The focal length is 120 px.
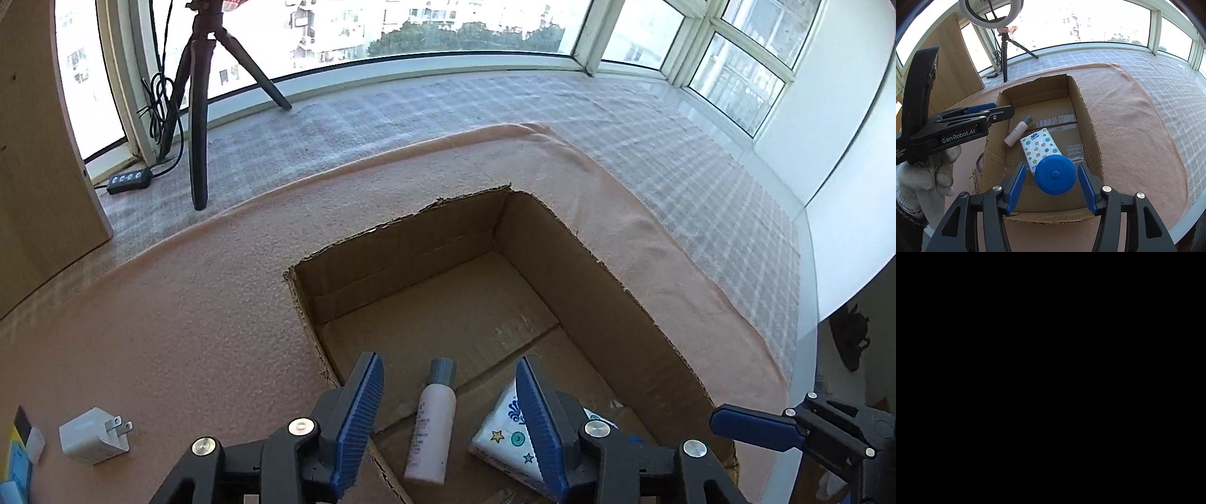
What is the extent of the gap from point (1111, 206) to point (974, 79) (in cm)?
55.6

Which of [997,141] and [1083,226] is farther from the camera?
[997,141]

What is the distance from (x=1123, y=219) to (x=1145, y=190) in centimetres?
6.6

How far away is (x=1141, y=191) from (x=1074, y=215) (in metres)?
0.130

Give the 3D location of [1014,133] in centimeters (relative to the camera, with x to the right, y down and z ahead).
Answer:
(-7.4, -0.2, 23.0)

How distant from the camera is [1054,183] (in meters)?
0.109

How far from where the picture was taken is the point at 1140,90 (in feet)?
0.835

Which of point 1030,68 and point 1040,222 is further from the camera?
point 1030,68

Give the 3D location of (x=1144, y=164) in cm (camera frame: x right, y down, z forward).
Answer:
(17.5, 5.6, 17.1)

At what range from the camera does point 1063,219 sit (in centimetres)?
11.2

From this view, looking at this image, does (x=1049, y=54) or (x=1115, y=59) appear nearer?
(x=1115, y=59)

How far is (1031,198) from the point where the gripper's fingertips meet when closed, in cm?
9.6

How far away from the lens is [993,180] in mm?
174

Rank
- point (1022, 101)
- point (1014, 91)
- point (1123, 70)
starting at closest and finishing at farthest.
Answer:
point (1014, 91) → point (1022, 101) → point (1123, 70)

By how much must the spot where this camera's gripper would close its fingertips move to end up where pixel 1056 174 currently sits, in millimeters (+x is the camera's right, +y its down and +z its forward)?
(3, 1, -20)

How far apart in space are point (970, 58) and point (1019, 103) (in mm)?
328

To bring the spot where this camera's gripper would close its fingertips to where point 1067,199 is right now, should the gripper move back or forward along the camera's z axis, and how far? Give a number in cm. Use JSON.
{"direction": "forward", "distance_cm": 4.1}

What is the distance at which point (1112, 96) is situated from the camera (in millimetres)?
264

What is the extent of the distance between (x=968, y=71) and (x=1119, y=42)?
0.756m

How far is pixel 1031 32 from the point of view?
15.61 inches

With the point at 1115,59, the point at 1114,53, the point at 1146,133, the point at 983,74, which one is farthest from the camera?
the point at 983,74

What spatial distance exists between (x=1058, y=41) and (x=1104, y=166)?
0.564m

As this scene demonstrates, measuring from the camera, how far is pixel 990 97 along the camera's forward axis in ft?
1.195

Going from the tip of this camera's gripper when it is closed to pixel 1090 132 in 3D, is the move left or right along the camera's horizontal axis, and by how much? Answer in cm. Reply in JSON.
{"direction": "right", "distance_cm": 5.6}

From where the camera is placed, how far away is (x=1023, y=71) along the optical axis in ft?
1.357

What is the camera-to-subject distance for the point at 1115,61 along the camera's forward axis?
35.9 cm

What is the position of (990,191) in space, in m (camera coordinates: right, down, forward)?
(-0.043, 0.040, 0.070)
